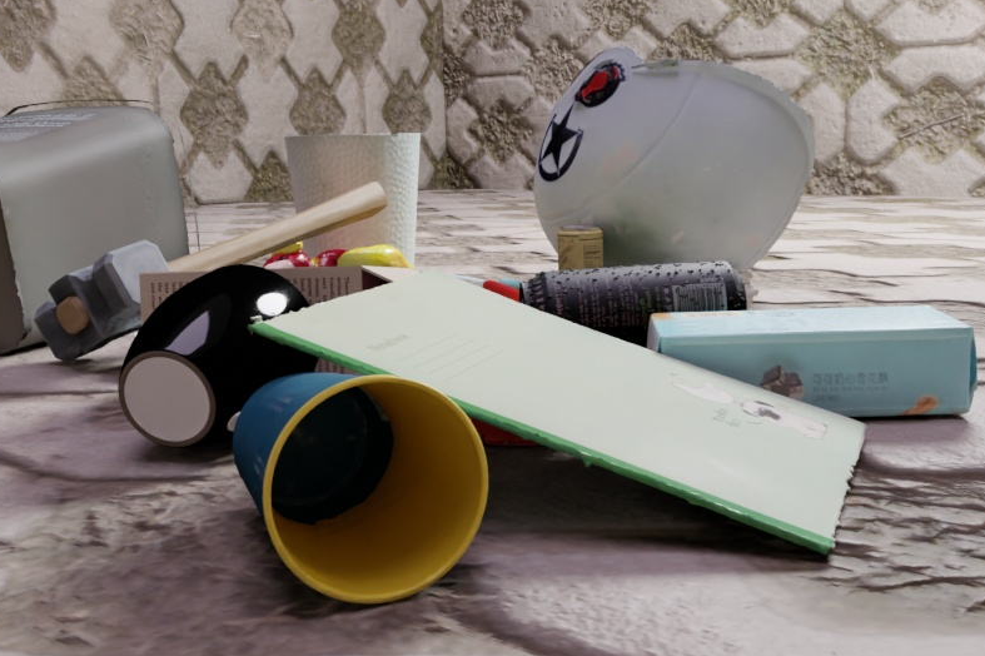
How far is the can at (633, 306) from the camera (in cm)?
71.4
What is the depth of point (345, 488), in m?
0.40
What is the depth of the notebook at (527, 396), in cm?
53.1
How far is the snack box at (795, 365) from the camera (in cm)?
65.1
